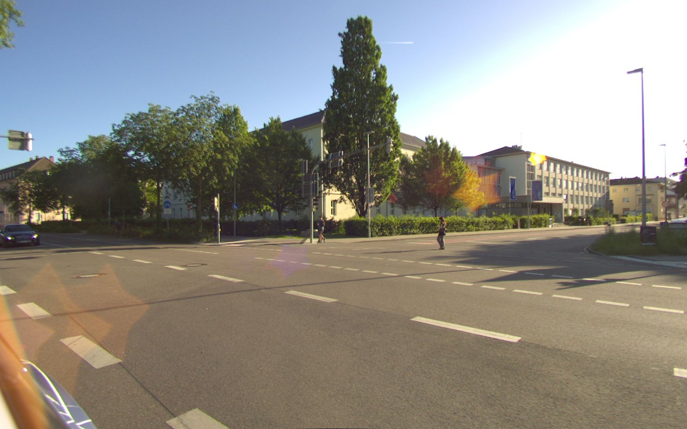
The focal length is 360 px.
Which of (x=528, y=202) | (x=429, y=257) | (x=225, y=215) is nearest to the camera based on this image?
(x=429, y=257)

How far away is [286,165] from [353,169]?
22.4 feet

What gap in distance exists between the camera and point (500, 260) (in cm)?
1420

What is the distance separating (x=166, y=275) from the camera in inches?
385

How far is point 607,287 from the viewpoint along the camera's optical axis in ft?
26.3

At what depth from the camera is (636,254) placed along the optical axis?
16373 millimetres

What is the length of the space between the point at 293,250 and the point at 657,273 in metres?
14.7

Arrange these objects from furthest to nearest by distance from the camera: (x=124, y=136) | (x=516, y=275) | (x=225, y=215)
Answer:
(x=225, y=215) → (x=124, y=136) → (x=516, y=275)

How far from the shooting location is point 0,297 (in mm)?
7291

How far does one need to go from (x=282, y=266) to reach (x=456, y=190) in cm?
3375

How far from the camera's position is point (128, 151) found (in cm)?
3008

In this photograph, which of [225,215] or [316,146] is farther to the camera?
[316,146]

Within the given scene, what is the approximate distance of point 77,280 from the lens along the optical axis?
9347 mm

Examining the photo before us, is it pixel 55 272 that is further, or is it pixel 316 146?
pixel 316 146

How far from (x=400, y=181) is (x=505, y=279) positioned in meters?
26.9

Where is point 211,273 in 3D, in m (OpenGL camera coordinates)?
(-3.59, -1.66, -10.09)

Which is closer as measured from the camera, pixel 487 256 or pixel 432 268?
pixel 432 268

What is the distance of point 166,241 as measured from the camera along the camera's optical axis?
27618 mm

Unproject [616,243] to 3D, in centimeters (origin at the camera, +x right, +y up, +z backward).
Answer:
(1393, -145, -1786)

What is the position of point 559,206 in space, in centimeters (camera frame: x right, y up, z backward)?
(3842, 113, -6191)

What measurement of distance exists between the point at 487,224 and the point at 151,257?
37.7 meters

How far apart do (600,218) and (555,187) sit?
447 inches

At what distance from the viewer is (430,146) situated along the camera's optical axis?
149ft
